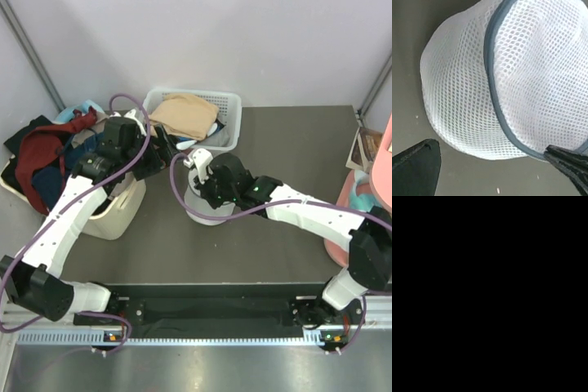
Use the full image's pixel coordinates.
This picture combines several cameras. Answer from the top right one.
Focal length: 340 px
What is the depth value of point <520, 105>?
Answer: 0.279 m
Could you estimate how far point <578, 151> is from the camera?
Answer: 0.317 m
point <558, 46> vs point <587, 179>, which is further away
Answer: point <558, 46>
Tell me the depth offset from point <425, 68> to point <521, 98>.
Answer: -0.071 m
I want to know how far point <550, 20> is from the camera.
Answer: 0.288 m
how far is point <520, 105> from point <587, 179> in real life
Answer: 0.080 m
